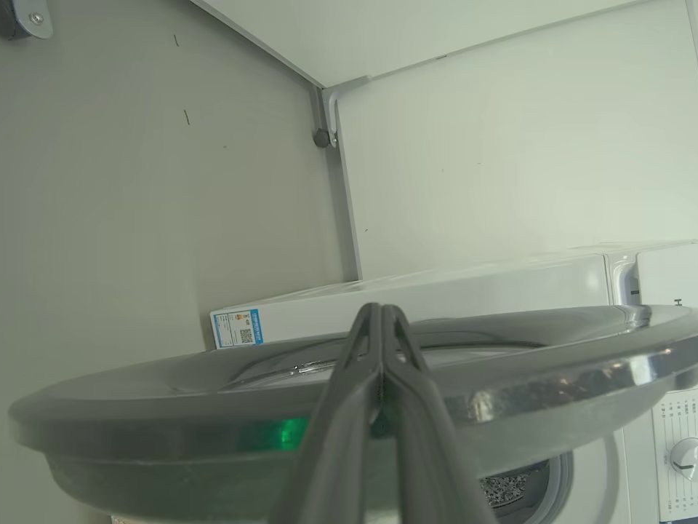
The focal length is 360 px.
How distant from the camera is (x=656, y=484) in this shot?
1.134 ft

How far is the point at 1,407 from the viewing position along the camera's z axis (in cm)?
40.5

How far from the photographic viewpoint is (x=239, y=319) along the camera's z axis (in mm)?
640

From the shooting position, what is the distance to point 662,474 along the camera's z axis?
13.54 inches

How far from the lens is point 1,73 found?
472 millimetres

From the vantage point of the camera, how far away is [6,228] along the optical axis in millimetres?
446

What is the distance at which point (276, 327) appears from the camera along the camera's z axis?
1.996 ft

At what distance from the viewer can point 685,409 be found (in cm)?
34.4
